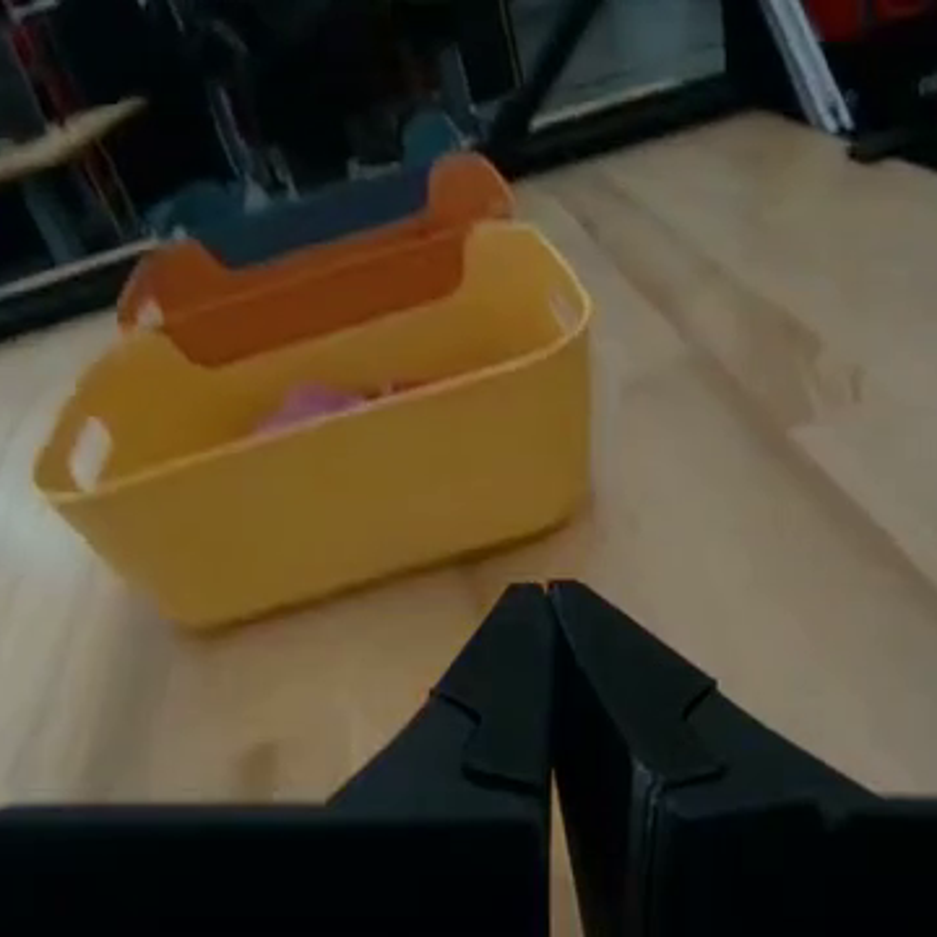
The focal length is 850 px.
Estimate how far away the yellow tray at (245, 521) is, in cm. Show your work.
Actual size ≈ 17.9 cm
Edges: (67, 518), (585, 354)
Apparent size = √((585 − 67)² + (518 − 354)²) = 543 px
Distance from the camera = focal length × actual size / apparent size = 850 × 17.9 / 543 = 28.0 cm
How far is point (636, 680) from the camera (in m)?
0.076
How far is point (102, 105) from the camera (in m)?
3.061
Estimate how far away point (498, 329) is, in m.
0.396
